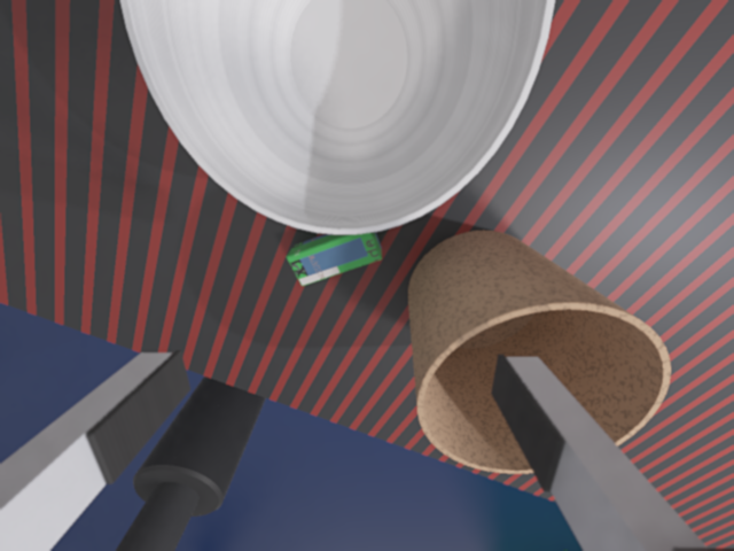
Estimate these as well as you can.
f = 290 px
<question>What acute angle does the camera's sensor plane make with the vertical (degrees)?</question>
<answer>63°.</answer>
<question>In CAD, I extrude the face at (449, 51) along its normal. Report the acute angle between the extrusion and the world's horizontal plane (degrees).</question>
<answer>54°.</answer>
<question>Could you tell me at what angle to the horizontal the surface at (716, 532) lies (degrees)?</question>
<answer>0°.</answer>
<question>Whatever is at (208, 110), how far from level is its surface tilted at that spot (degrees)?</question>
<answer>63°.</answer>
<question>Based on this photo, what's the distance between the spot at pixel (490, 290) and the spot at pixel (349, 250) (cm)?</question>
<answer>8 cm.</answer>
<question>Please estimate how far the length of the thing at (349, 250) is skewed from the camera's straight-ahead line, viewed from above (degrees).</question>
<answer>65°.</answer>
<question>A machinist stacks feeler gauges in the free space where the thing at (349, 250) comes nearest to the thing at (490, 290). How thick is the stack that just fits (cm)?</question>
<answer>3 cm.</answer>
